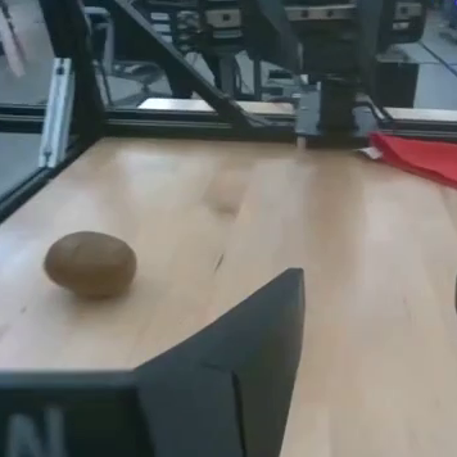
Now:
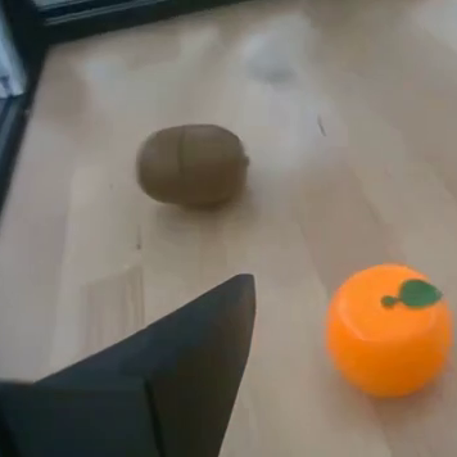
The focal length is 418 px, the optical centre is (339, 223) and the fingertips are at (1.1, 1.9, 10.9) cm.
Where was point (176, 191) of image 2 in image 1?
[62, 279]
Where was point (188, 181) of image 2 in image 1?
[74, 272]
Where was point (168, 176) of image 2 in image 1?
[60, 266]
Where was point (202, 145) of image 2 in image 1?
[96, 250]
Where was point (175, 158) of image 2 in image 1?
[71, 253]
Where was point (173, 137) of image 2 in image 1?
[78, 240]
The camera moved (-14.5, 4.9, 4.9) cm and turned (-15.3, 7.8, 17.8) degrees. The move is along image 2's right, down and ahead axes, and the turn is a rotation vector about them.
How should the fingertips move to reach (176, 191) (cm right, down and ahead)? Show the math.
Match in image 1: (62, 279)
Lens distortion: small
With the camera's turn undone = (62, 279) rotated by (15.3, -7.8, -17.8) degrees = (-2, 266)
Disparity in x = -2 - 176 = -178 px
Pixels from centre = -2 - 339 = -341 px
Depth = (focal length * move right - pixels from centre * move ahead) / disparity = (418 * (-14.5) - (-341) * 4.9) / (-178) = (-6061 - (-1670.9)) / (-178) = -4390.1 / (-178) = 24.7 cm
Right of the camera = (x - centre x) * depth / focal length = (176 - 339) * 24.7 / 418 = -9.6 cm
Down from the camera = (y - centre y) * depth / focal length = (191 - 223) * 24.7 / 418 = -1.9 cm
From the fingertips = (right, down, depth) - fingertips = (-9.6, -1.9, 24.7) - (1.1, 1.9, 10.9) = (-10.7, -3.8, 13.8) cm
Between the fingers? no
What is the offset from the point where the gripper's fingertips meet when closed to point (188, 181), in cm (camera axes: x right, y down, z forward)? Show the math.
Match in image 1: (74, 272)
Lens distortion: small
With the camera's turn undone = (74, 272) rotated by (15.3, -7.8, -17.8) degrees = (8, 255)
Disparity in x = 8 - 188 = -180 px
Pixels from centre = 8 - 339 = -331 px
Depth = (focal length * move right - pixels from centre * move ahead) / disparity = (418 * (-14.5) - (-331) * 4.9) / (-180) = (-6061 - (-1621.9)) / (-180) = -4439.1 / (-180) = 24.7 cm
Right of the camera = (x - centre x) * depth / focal length = (188 - 339) * 24.7 / 418 = -8.9 cm
Down from the camera = (y - centre y) * depth / focal length = (181 - 223) * 24.7 / 418 = -2.5 cm
From the fingertips = (right, down, depth) - fingertips = (-8.9, -2.5, 24.7) - (1.1, 1.9, 10.9) = (-10.0, -4.4, 13.8) cm
Between the fingers? no
